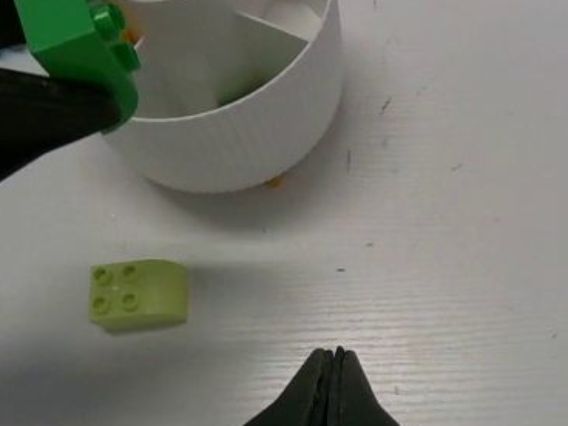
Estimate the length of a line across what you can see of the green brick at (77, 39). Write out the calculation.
Real size ≈ 2.8 cm
Edge pixels: (32, 55), (124, 23)
Size in pixels = √((124 - 32)² + (55 - 23)²) = 97 px
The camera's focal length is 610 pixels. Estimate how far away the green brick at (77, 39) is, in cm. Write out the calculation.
Depth = focal length · real size / size in pixels = 610 · 2.8 / 97 = 17.6 cm
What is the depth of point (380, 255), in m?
0.340
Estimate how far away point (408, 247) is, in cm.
34.0
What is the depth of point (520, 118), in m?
0.362
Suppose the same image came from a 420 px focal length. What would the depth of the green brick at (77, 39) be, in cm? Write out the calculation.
Depth = focal length · real size / size in pixels = 420 · 2.8 / 97 = 12.1 cm
